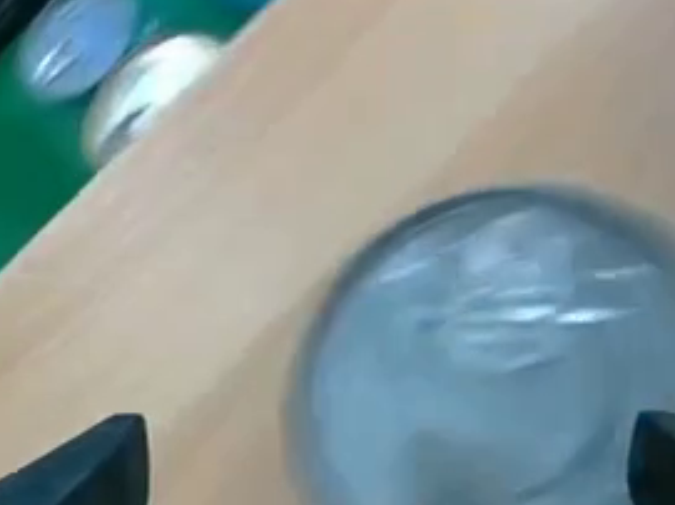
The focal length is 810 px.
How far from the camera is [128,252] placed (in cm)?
24.8

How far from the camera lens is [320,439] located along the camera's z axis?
0.165 metres

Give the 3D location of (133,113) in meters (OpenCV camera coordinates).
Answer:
(-0.106, -0.072, 0.429)

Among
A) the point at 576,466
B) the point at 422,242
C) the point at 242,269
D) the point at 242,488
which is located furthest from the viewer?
the point at 242,269

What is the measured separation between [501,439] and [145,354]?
0.388ft

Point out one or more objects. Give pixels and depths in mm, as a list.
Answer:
- silver-lidded can (519, 396): 151 mm

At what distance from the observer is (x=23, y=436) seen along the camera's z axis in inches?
9.38

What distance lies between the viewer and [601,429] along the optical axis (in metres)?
0.144

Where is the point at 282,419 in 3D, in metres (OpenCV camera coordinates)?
(-0.014, 0.043, 0.206)

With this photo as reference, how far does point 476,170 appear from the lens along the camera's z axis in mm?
211

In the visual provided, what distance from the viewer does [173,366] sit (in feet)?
0.741

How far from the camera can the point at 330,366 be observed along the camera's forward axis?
0.557ft

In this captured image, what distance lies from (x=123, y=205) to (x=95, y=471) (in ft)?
0.598

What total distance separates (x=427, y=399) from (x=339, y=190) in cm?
8.3

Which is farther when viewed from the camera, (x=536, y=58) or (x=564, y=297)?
(x=536, y=58)

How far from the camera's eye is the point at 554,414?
0.148 meters

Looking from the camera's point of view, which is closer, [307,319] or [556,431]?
[556,431]

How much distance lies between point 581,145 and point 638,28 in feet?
0.110
